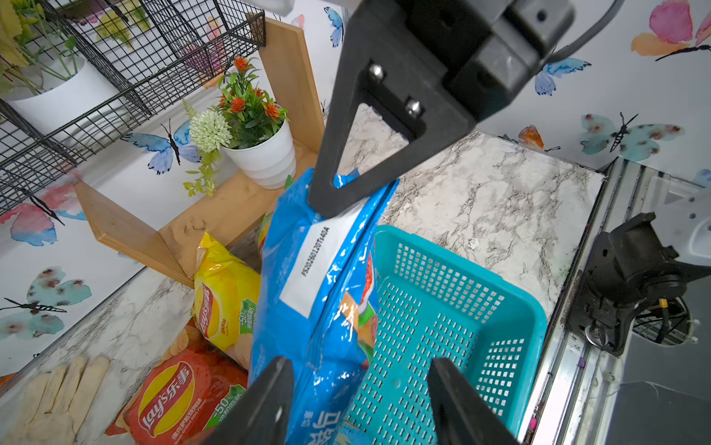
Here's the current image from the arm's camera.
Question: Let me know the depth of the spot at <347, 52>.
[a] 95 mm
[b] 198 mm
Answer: a

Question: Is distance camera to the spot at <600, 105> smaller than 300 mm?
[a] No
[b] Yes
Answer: a

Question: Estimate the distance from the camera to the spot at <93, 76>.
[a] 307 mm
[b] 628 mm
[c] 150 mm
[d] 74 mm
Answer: a

